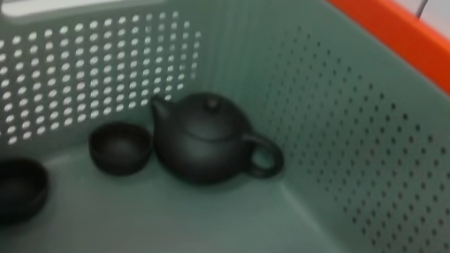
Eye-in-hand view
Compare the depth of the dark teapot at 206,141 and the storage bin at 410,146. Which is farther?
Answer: The dark teapot.
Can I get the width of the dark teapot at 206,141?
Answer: Probably around 85 mm.
